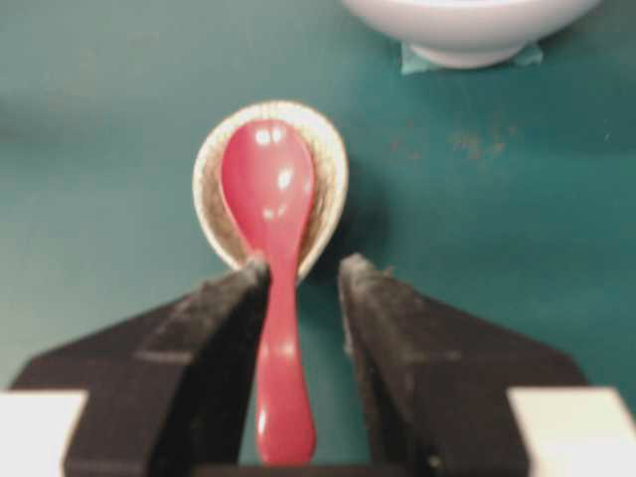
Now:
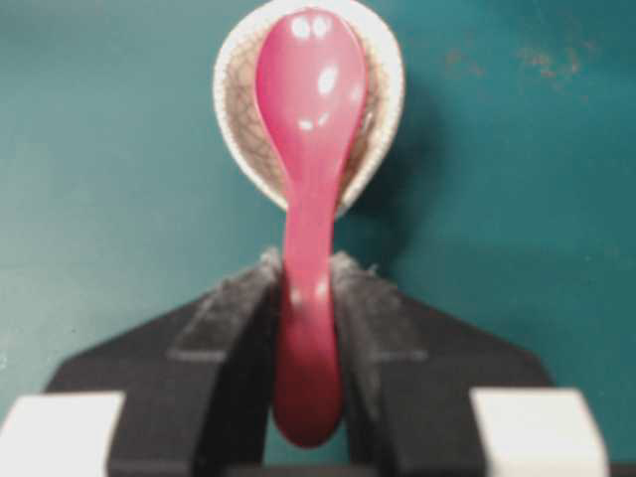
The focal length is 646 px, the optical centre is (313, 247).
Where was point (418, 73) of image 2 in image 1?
[367, 161]
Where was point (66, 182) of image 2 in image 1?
[73, 270]
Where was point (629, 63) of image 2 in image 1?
[543, 142]
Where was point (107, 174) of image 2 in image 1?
[108, 261]
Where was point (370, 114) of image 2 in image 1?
[321, 200]
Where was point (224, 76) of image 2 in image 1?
[201, 175]
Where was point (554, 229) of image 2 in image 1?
[481, 286]
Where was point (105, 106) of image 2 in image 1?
[106, 204]
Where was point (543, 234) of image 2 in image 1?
[472, 291]
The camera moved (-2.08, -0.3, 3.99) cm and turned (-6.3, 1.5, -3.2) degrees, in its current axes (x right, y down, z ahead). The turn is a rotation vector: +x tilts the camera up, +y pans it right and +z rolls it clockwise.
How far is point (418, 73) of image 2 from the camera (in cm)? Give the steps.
Same point in image 1: (367, 161)
Lens distortion: small
Corrected for the turn = (367, 161) rotated by (6.3, -1.5, 3.2) degrees = (358, 90)
Shift in x = 358 − 418 = -60 px
Pixels from centre = 358 − 313 = 45 px
Depth = (focal length × move right − pixels from centre × move ahead) ÷ shift = (646 × (-2.08) − 45 × 3.99) ÷ (-60) = (-1343.68 − 179.55) ÷ (-60) = -1523.23 ÷ (-60) = 25.4 cm
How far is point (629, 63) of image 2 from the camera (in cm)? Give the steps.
Same point in image 1: (543, 142)
Lens distortion: small
Corrected for the turn = (543, 142) rotated by (6.3, -1.5, 3.2) degrees = (537, 82)
Shift in x = 537 − 629 = -92 px
Pixels from centre = 537 − 313 = 224 px
Depth = (focal length × move right − pixels from centre × move ahead) ÷ shift = (646 × (-2.08) − 224 × 3.99) ÷ (-92) = (-1343.68 − 893.76) ÷ (-92) = -2237.44 ÷ (-92) = 24.3 cm
